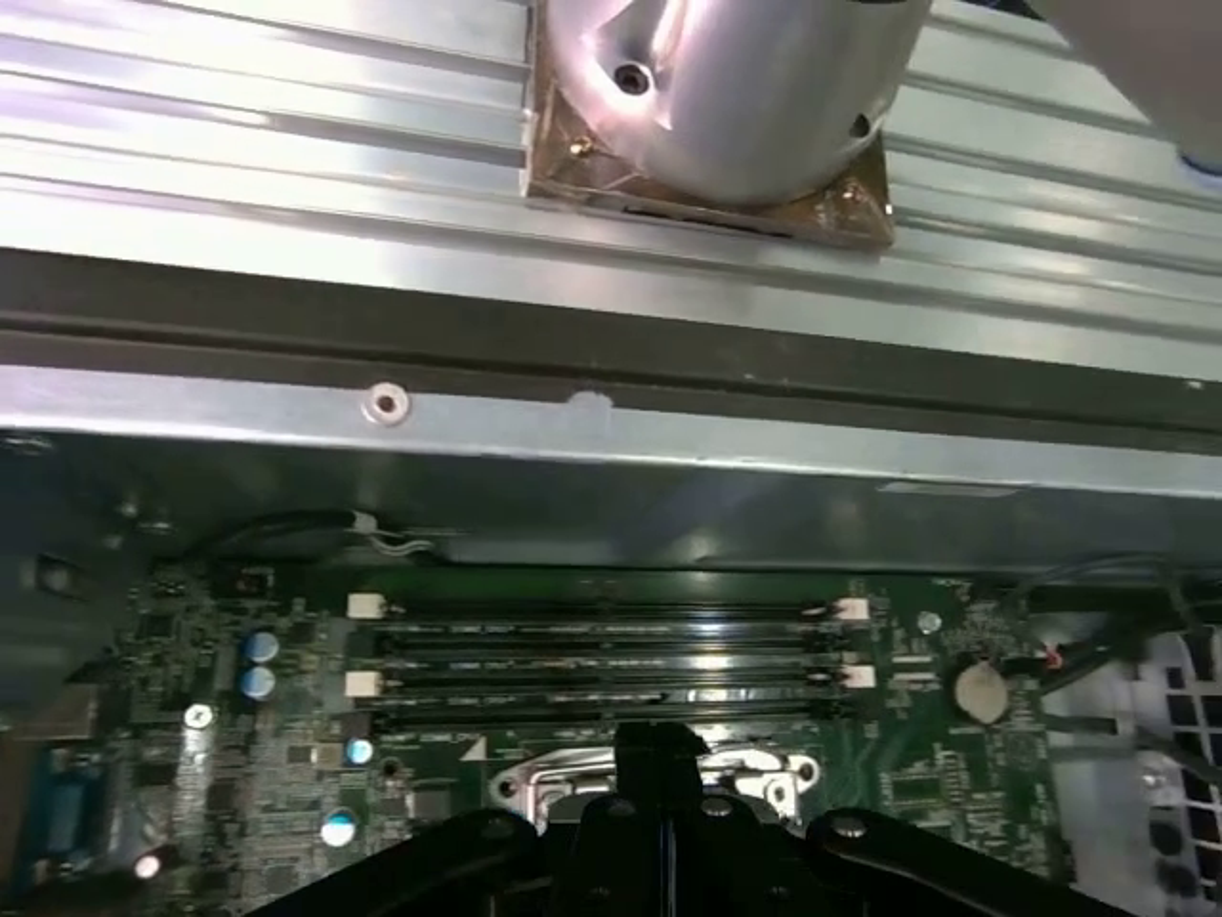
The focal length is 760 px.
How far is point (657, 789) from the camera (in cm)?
12.2
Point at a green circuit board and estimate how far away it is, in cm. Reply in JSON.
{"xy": [409, 688], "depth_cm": 21.3}
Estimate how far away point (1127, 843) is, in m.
0.276
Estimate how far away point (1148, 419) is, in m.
0.111
